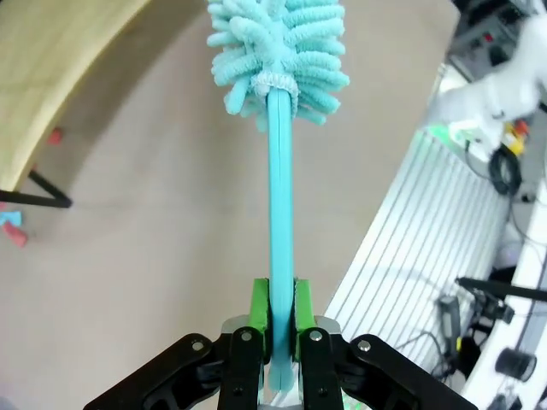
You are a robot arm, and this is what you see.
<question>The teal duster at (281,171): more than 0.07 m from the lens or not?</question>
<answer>Yes.</answer>
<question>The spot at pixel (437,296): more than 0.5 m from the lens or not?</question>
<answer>Yes.</answer>
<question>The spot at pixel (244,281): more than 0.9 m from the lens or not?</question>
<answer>No.</answer>
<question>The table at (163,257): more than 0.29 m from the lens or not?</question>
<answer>Yes.</answer>
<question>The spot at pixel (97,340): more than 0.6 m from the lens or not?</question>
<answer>No.</answer>
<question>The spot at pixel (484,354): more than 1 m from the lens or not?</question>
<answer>No.</answer>
